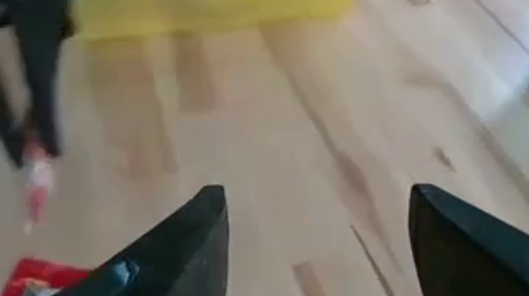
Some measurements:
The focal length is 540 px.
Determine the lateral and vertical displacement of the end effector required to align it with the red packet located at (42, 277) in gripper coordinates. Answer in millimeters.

136 millimeters to the left, 117 millimeters down

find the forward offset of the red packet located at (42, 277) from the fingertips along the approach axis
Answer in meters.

0.136 meters

